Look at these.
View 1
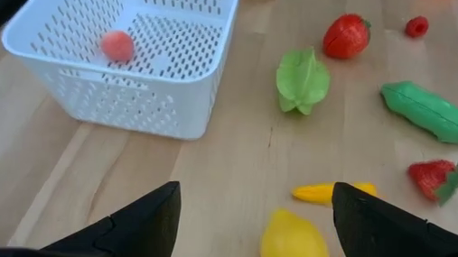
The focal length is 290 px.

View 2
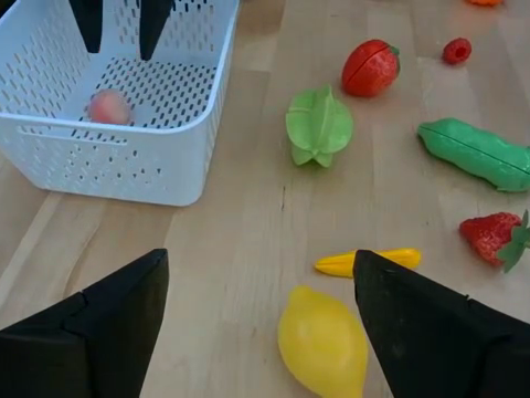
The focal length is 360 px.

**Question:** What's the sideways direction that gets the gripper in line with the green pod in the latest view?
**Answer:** Right.

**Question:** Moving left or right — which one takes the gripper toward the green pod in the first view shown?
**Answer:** Right.

